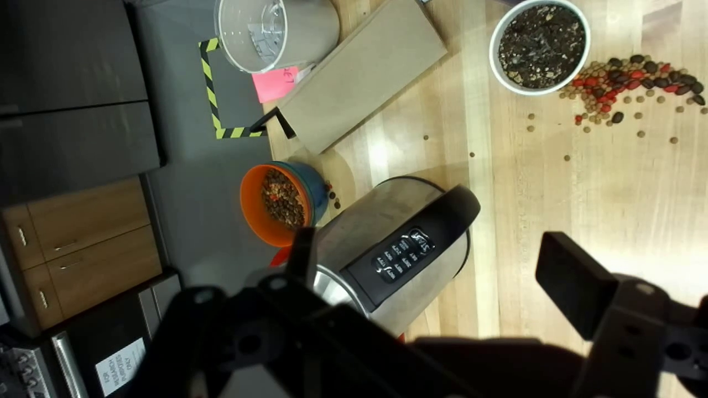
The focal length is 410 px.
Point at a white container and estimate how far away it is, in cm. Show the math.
Pixel: (266, 39)
Opposite edges: (218, 36), (338, 36)
Apparent span = 338 - 218 = 120 px
Real span ~ 13.7 cm
Depth = focal length * real span / apparent span = 410 * 13.7 / 120 = 46.8 cm
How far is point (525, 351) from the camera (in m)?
0.092
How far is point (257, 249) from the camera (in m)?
2.140
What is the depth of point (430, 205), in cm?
33.9
